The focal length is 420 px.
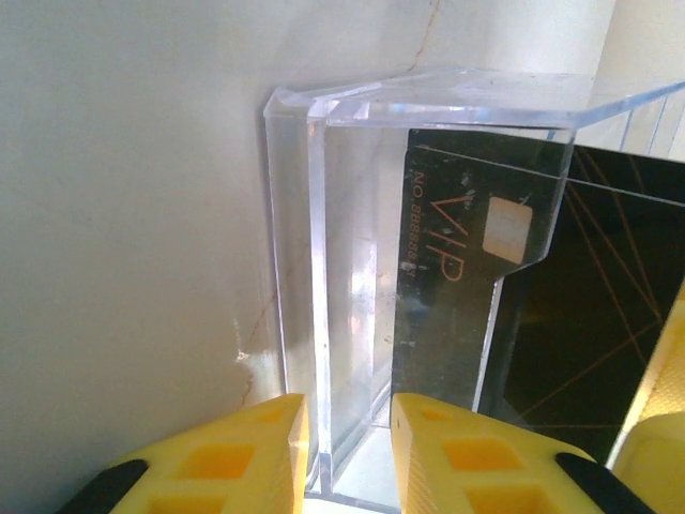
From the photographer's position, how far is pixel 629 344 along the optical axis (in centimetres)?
7.7

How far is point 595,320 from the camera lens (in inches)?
3.03

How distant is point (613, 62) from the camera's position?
520mm

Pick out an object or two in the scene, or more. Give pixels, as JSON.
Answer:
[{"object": "clear box", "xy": [318, 269]}]

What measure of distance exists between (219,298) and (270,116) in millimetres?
33

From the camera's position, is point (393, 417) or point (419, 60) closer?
point (393, 417)

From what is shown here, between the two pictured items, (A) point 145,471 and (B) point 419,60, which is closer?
(A) point 145,471

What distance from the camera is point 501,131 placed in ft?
0.240

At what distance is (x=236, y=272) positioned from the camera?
0.076m

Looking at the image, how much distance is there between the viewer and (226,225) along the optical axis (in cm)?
7.1

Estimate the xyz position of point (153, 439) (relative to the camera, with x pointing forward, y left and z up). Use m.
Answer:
(0.070, 0.032, -0.031)

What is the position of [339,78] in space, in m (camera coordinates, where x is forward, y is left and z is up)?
(0.087, 0.001, 0.037)

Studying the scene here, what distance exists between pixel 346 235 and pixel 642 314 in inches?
2.25

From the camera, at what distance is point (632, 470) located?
60 millimetres

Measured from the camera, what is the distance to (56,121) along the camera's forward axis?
47 mm

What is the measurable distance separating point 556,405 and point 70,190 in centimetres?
9.0

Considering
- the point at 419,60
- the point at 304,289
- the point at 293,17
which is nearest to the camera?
the point at 293,17

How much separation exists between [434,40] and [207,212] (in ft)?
0.291
